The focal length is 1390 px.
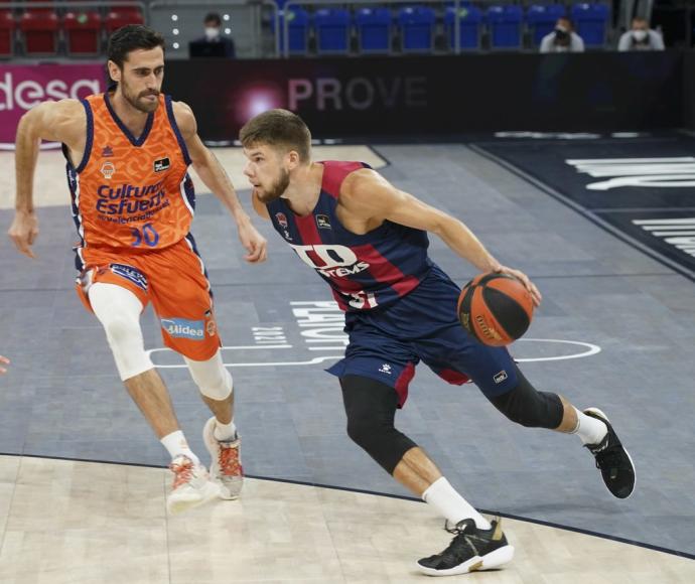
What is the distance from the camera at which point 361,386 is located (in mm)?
5395

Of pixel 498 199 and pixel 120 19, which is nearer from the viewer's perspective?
pixel 498 199

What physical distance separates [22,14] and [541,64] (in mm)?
8685

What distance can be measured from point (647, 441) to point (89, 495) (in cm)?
271

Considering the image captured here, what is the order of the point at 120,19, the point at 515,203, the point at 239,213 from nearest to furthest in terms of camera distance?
1. the point at 239,213
2. the point at 515,203
3. the point at 120,19

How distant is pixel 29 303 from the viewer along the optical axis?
10078mm

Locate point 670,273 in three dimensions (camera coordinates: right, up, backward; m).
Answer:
(2.51, 0.14, -10.80)

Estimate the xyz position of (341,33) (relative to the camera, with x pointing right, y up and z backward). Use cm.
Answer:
(-9, 407, -2188)

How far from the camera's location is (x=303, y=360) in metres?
8.48

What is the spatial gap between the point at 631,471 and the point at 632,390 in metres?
1.85

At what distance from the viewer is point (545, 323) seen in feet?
30.6

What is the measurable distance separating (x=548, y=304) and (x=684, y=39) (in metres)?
13.8

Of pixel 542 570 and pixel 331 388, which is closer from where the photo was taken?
pixel 542 570

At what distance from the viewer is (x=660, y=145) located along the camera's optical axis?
1784cm

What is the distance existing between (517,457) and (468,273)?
4464 mm

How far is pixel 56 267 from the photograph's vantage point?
450 inches

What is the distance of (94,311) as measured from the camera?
585cm

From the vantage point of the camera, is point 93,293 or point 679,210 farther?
point 679,210

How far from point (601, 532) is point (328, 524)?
111 cm

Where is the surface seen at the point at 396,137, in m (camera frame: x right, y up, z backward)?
(0.67, 2.12, -19.03)

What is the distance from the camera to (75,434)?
701 centimetres

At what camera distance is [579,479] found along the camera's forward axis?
20.6 ft

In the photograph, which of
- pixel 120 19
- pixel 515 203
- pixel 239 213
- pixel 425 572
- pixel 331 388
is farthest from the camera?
pixel 120 19
